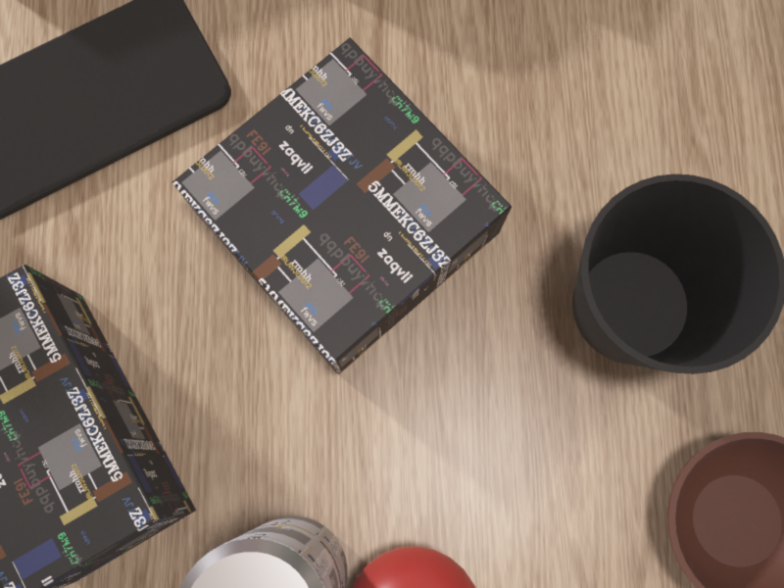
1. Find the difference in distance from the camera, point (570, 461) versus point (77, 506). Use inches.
3.0 in.
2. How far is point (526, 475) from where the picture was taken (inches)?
16.6 in.
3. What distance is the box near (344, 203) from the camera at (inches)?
15.6 in.
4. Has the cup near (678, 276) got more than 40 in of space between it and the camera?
No.
